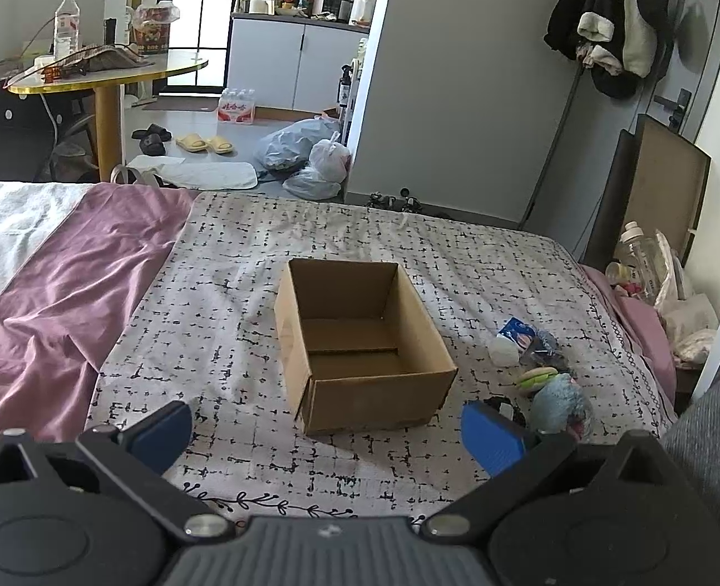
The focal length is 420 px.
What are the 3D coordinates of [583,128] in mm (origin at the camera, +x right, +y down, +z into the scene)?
(992, -720, 1536)

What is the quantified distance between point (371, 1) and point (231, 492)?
118.77 inches

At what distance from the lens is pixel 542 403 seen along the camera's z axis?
0.477m

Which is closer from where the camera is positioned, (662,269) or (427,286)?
(427,286)

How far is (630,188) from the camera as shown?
0.899 m

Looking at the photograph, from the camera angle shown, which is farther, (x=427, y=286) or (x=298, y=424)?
(x=427, y=286)

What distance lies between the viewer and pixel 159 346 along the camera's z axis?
0.483 m

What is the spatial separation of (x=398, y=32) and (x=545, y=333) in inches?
52.91

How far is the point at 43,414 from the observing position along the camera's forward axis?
356 mm

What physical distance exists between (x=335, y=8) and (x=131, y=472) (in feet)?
10.146

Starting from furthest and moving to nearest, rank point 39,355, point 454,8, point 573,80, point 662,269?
point 573,80 > point 454,8 > point 662,269 > point 39,355

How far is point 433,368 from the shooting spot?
462mm

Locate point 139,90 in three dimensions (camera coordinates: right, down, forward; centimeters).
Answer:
(-170.5, -162.7, 266.7)

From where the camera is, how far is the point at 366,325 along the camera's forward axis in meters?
0.585

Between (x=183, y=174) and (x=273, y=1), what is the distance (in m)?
1.466

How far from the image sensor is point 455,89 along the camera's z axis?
5.181ft

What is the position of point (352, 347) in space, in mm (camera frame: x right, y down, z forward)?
(-10, 72, 545)

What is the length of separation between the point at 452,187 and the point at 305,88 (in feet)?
4.572

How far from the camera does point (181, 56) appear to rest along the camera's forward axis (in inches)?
36.66

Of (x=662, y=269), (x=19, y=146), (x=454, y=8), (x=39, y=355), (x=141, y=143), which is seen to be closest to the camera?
(x=39, y=355)

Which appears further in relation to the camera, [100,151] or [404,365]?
[100,151]

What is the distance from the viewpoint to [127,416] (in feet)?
1.281

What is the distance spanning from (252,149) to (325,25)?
3.383 ft
